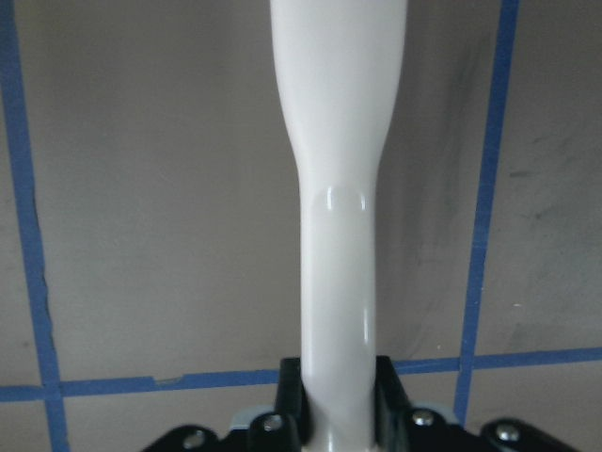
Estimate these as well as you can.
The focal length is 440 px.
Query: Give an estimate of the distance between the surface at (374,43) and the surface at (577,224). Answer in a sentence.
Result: The straight-line distance between the surface at (374,43) and the surface at (577,224) is 8.2 in.
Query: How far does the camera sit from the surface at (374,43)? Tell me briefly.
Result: The depth of the surface at (374,43) is 4.9 in.
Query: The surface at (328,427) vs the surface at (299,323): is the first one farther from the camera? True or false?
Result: false
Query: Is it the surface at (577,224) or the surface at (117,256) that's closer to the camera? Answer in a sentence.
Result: Between the surface at (577,224) and the surface at (117,256), the one more in the foreground is the surface at (117,256).
